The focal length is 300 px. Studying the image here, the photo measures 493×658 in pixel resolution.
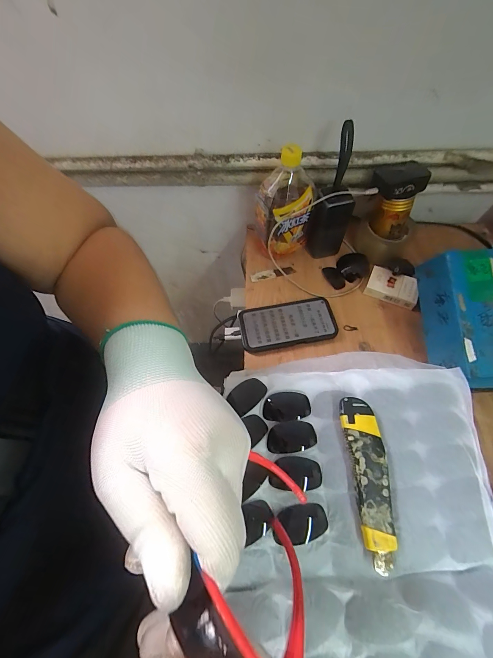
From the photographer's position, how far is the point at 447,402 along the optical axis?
35.2 centimetres

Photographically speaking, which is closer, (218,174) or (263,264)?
(218,174)

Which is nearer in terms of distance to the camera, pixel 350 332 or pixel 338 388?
pixel 338 388

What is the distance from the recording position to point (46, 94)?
1.558 ft

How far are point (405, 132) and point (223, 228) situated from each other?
0.39m

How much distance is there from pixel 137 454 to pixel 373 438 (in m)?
0.27

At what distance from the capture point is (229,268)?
80.0 centimetres

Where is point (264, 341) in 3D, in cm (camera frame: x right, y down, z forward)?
(3.1, 2.1, 51.2)

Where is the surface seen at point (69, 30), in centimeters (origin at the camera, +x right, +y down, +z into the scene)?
(-23.0, -38.7, 39.0)

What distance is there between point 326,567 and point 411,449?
14.9cm

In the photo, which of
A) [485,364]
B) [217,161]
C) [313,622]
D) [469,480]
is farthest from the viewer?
[217,161]

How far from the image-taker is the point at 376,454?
0.32 meters

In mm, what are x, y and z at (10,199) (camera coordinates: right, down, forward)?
(-169, -93, 215)

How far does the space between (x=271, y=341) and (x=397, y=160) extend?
384mm

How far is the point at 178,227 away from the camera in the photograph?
690mm

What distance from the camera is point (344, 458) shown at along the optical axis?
327 mm

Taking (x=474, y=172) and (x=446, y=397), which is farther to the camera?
(x=474, y=172)

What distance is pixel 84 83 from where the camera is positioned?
18.17 inches

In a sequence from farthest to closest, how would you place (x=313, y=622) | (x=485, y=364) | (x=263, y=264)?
(x=263, y=264) > (x=485, y=364) > (x=313, y=622)

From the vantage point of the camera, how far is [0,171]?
208 mm

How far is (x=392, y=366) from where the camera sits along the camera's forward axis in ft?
1.25

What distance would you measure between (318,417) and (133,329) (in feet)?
0.79

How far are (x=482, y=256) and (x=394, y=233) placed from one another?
16.1cm
